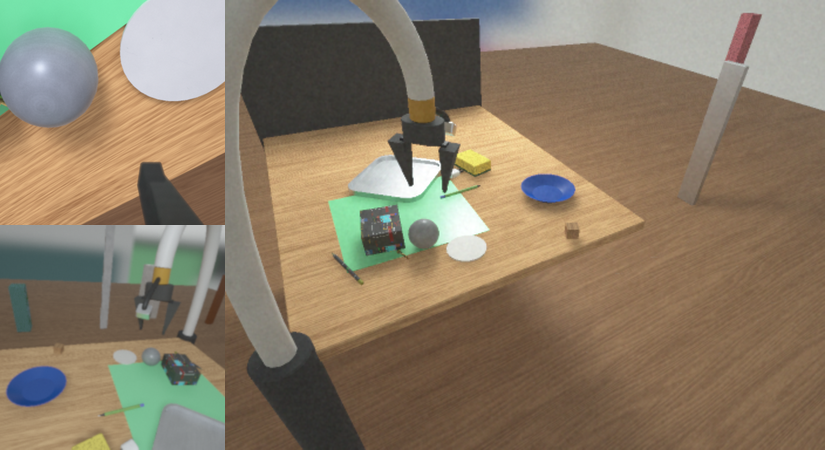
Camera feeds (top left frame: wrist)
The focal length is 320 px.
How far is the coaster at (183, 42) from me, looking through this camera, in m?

0.24

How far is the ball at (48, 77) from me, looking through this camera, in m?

0.18

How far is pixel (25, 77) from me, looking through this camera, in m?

0.18

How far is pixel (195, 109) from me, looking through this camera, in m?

0.28

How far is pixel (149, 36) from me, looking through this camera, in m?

0.23

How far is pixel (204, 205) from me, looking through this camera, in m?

1.35

